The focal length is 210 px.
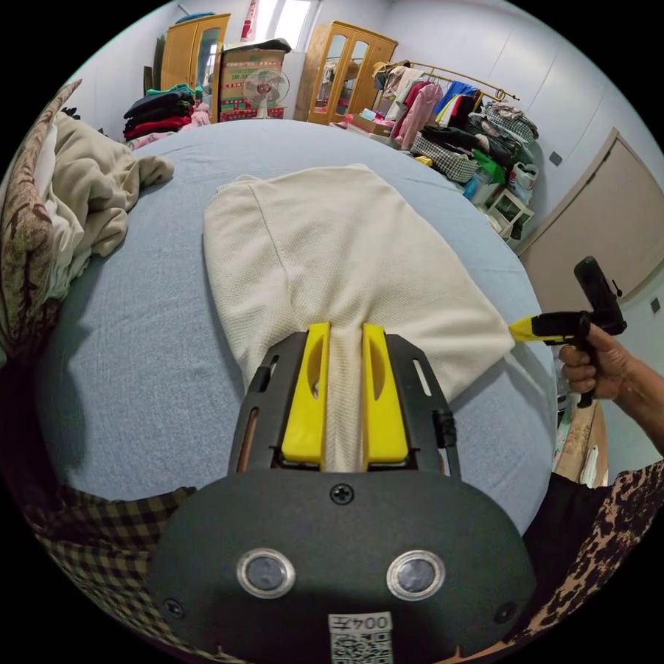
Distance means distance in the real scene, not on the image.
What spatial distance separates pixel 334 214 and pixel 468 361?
0.243 m

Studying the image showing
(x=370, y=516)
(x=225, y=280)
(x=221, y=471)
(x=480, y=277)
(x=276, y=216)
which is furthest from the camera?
(x=480, y=277)

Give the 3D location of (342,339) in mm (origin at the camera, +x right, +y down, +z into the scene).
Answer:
(9, 6, 179)

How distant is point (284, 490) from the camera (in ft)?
0.153

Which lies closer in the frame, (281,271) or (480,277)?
(281,271)

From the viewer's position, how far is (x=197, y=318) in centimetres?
17.7

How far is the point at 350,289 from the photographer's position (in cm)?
20.8

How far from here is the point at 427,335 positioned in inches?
7.86

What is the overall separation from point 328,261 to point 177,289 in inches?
6.56

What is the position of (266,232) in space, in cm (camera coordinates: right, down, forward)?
(-7.4, -11.1, 21.2)

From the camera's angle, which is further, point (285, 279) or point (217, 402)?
point (285, 279)

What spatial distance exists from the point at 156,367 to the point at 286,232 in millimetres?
195

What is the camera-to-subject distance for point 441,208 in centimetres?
38.7

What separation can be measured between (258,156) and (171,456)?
0.545 metres

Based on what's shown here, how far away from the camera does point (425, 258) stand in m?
0.246

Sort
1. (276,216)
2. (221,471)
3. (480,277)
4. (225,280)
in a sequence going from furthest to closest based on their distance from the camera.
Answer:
(480,277)
(276,216)
(225,280)
(221,471)

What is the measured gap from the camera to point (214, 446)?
135 mm

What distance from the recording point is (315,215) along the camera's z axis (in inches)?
9.72

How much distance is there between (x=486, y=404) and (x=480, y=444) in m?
0.049

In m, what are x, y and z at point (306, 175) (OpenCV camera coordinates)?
(-0.043, -0.255, 0.281)

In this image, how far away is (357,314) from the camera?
19.8 cm

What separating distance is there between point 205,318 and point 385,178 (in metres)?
0.469

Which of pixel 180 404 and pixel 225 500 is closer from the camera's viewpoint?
pixel 225 500
